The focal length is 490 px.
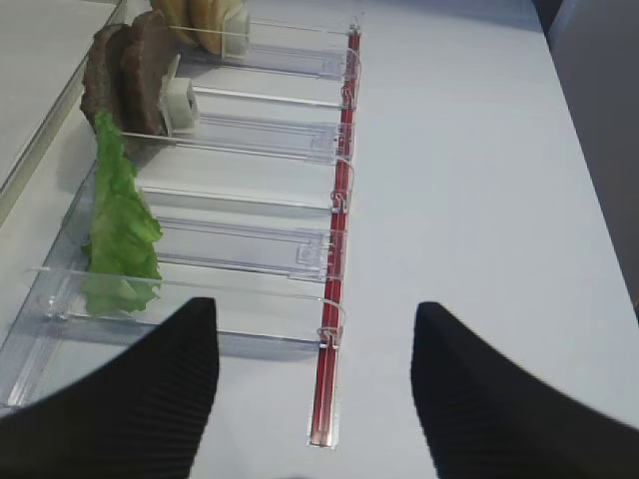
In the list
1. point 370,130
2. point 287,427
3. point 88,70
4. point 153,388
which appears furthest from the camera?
point 370,130

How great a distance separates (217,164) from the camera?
37.5cm

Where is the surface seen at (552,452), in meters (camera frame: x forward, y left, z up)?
(0.059, -0.028, -0.027)

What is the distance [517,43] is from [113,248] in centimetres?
43.5

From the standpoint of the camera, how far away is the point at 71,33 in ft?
1.475

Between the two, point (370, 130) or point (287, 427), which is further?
point (370, 130)

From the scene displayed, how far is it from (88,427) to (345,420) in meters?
0.229

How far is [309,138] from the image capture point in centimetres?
39.9

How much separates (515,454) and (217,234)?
11.41 inches

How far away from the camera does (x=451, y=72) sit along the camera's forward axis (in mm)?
464

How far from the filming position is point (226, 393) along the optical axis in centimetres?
27.5

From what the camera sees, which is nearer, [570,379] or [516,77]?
[570,379]

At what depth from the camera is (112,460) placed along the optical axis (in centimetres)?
6.3

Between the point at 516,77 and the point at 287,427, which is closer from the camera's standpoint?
the point at 287,427

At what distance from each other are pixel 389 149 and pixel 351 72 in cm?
9.9

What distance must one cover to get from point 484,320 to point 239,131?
0.237 metres

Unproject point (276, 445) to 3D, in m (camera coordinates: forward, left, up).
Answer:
(0.261, 0.025, -0.118)

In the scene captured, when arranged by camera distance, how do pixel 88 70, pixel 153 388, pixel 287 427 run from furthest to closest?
pixel 88 70
pixel 287 427
pixel 153 388

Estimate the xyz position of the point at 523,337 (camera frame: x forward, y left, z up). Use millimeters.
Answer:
(309, -127, -71)

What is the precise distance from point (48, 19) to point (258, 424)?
1.380 ft

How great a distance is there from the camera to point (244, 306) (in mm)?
305

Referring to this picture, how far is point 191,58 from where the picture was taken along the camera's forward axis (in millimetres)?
447

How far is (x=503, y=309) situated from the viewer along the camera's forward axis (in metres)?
0.319
